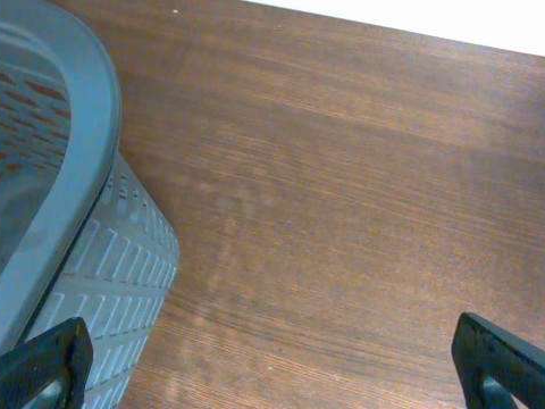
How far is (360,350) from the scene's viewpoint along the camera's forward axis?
1.231 ft

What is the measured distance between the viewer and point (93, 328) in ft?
0.717

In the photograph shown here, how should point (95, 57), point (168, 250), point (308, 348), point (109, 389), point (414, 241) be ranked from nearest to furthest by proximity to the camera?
point (95, 57) < point (109, 389) < point (168, 250) < point (308, 348) < point (414, 241)

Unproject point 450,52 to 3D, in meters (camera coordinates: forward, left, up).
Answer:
(0.476, -0.232, 0.198)

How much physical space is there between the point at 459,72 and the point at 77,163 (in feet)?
1.568

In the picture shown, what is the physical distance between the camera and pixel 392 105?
45.9cm

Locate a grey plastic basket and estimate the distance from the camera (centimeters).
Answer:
[13,193], 41.1 centimeters

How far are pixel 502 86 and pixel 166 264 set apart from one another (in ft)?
1.483

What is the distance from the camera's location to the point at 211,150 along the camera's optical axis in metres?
0.455

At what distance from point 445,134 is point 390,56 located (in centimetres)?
12.9

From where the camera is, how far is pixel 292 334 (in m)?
0.384

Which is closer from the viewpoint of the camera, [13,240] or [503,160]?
[13,240]

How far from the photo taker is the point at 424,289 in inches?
15.34

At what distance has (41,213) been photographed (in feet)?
0.442

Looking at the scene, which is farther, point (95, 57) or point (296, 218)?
point (296, 218)

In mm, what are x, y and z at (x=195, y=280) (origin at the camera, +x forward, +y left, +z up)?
(408, 85, -83)

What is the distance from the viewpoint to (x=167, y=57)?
0.503 m

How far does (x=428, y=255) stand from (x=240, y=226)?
0.692ft
